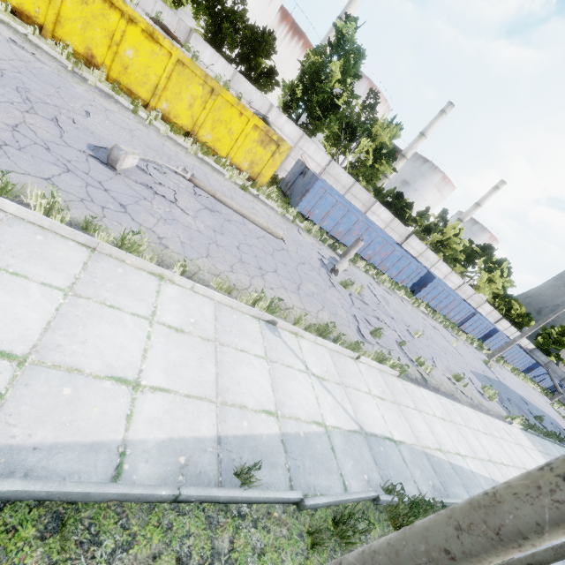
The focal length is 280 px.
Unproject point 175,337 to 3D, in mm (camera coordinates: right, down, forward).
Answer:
(-1491, 767, 3928)

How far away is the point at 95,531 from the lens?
2.09 meters

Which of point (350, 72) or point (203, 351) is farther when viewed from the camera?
point (350, 72)

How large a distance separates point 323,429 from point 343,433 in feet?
1.62

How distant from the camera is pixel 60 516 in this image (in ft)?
6.68

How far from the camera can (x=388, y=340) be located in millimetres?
10242

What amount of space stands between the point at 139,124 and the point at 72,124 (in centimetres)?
391

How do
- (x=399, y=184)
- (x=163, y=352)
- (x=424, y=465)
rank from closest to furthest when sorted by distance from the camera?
1. (x=163, y=352)
2. (x=424, y=465)
3. (x=399, y=184)

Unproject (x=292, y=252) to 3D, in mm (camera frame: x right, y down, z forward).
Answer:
(378, -1135, 10523)

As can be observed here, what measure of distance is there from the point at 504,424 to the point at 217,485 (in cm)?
1441

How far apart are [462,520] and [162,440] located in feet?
9.80

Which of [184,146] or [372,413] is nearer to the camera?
[372,413]

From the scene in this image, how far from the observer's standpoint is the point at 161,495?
2.40m

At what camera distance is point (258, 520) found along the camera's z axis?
288 centimetres

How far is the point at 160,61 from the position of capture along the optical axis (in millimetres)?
10984

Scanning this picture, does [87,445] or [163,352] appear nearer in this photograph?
[87,445]

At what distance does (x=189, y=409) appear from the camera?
3287mm

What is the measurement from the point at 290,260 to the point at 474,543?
9116 mm

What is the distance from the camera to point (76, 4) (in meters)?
9.69

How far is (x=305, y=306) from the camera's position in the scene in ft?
25.0

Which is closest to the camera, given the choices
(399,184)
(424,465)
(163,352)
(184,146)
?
(163,352)

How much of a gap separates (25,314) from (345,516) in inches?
163

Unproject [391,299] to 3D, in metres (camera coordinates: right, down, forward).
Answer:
(6.28, 0.99, 16.27)
